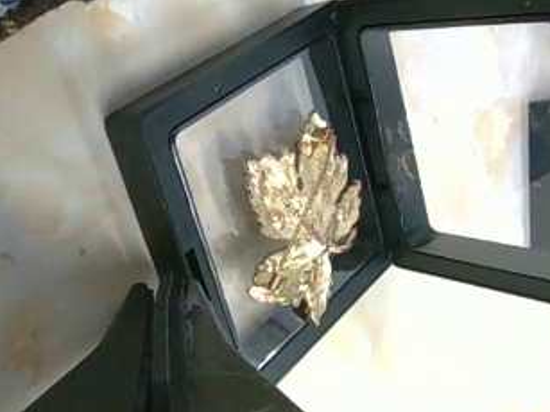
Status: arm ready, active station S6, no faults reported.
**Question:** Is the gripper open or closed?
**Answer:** Hard to tell from this view.

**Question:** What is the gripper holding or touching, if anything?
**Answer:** It seems to be touching the black case's edge.

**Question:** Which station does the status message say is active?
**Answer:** The active station is S6.

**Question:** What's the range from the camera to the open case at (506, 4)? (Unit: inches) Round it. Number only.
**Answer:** 6

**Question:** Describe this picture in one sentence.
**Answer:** A gold, leaf-shaped ornament sits inside an open black frame-like case with clear windows, resting on a pale, mottled surface, with dark gripper parts at the lower left.

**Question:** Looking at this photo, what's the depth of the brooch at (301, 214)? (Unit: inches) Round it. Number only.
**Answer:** 7

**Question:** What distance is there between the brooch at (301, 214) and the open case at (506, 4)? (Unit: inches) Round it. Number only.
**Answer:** 2

